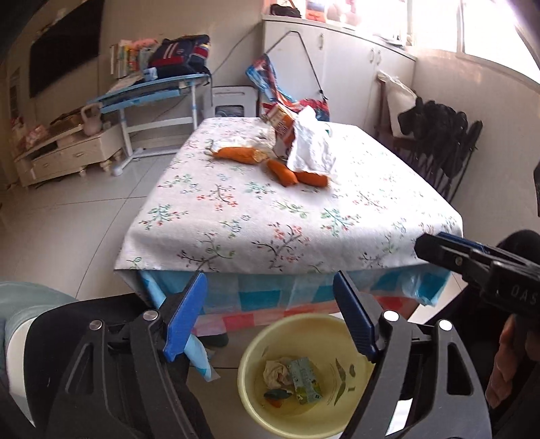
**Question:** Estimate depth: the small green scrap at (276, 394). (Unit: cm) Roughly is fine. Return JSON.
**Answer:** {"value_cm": 35}

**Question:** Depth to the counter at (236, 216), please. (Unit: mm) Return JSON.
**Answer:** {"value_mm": 220}

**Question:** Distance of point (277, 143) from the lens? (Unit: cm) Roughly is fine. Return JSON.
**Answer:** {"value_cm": 34}

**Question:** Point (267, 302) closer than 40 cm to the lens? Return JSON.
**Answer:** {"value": true}

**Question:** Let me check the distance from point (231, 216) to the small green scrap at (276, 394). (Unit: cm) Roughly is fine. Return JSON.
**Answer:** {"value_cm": 43}

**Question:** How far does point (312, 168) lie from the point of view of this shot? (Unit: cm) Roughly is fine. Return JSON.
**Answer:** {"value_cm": 27}

